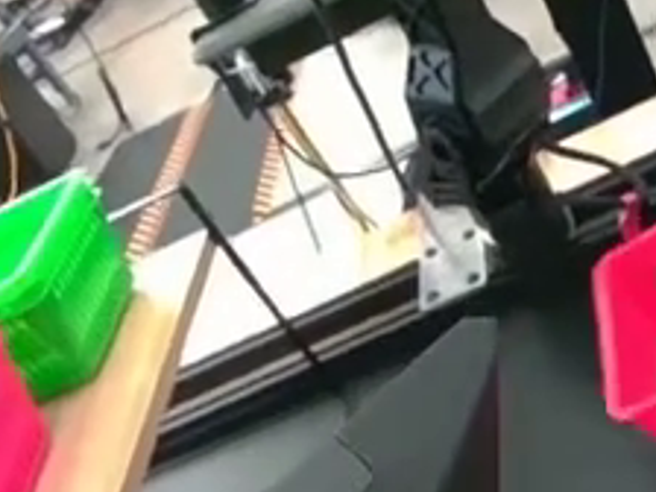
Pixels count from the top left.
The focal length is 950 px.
**Question:** how much further is the spot at column 115, row 30 than the spot at column 355, row 402 from the cam
I need it in centimeters.
**Answer:** 436.1

**Question:** please estimate depth for the spot at column 74, row 16
I need it in centimeters.
**Answer:** 495.3

**Question:** Taking the spot at column 4, row 405 as the closer one, how much farther is the spot at column 467, row 4 in centimeters?
**Answer:** 6.9

**Question:** How big is the depth gap between the spot at column 224, row 60 and the spot at column 326, row 464 in centimeters?
**Answer:** 92.9

**Question:** Distance between the spot at column 115, row 30 and the spot at column 74, row 16 please
I need it in centimeters.
**Answer:** 20.1

